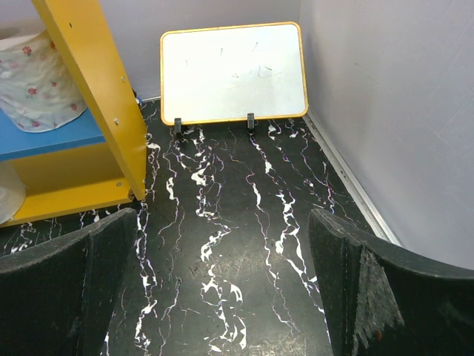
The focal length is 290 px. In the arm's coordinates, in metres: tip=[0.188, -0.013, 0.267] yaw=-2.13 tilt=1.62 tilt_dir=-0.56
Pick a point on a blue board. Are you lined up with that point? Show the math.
Blue board: pixel (18, 144)
Spot straight below the gripper: (248, 343)
Offset right in the picture ≈ -0.297 m
Offset up in the picture ≈ 0.216 m
Picture right, in the arm's axes = (cos(yaw), sin(yaw)) = (cos(-2.13), sin(-2.13)) = (-0.531, -0.848)
Picture up, in the arm's axes = (-sin(yaw), cos(yaw)) = (0.848, -0.531)
Move = offset right × picture right + offset up × picture up = -0.297 × (-0.531, -0.848) + 0.216 × (0.848, -0.531) = (0.341, 0.137) m
New position = tip + move = (0.188, -0.013) + (0.341, 0.137) = (0.529, 0.124) m
Length of the move = √(0.341² + 0.137²) = 0.367 m
Lined up (within 0.02 m)? 0.367 ≥ 0.02, so no
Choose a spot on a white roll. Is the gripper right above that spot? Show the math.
White roll: pixel (41, 99)
Spot straight below the gripper: (248, 343)
Offset right in the picture ≈ -0.250 m
Offset up in the picture ≈ 0.246 m
Picture right, in the arm's axes = (cos(yaw), sin(yaw)) = (cos(-2.13), sin(-2.13)) = (-0.531, -0.848)
Picture up, in the arm's axes = (-sin(yaw), cos(yaw)) = (0.848, -0.531)
Move = offset right × picture right + offset up × picture up = -0.250 × (-0.531, -0.848) + 0.246 × (0.848, -0.531) = (0.341, 0.081) m
New position = tip + move = (0.188, -0.013) + (0.341, 0.081) = (0.529, 0.068) m
Length of the move = √(0.341² + 0.081²) = 0.350 m
Lined up (within 0.02 m)? 0.350 ≥ 0.02, so no
